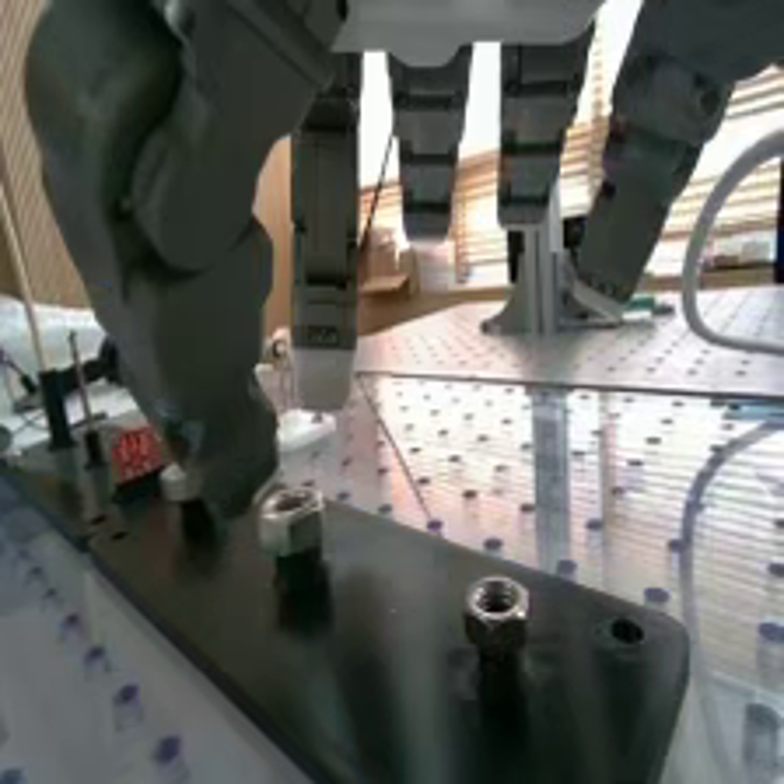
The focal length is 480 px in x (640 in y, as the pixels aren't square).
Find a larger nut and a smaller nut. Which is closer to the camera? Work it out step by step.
Larger nut: at (495, 607), depth ≈ 10.3 cm
Smaller nut: at (288, 519), depth ≈ 13.4 cm
Depths: 10.3 < 13.4
Closer: larger nut
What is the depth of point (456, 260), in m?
2.842
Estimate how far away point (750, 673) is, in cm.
10.2
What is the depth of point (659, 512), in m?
0.161
